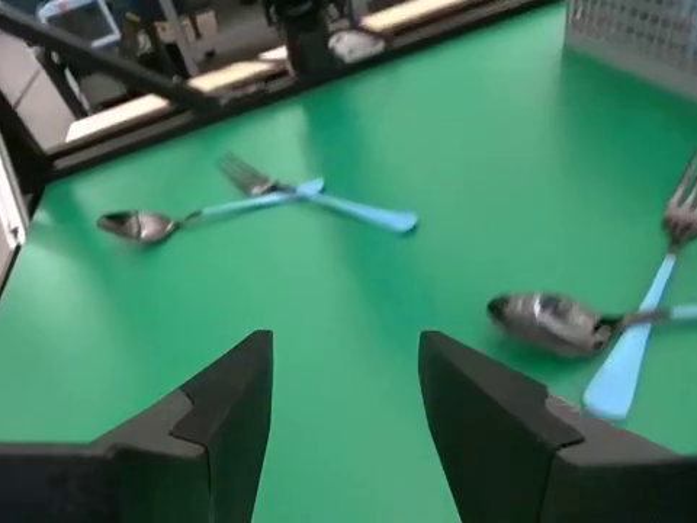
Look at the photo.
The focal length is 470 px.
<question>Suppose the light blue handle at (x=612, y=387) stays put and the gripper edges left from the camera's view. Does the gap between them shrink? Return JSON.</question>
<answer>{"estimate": "no"}</answer>
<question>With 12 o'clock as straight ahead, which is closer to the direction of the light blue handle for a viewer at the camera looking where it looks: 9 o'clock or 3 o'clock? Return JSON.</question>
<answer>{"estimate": "3 o'clock"}</answer>
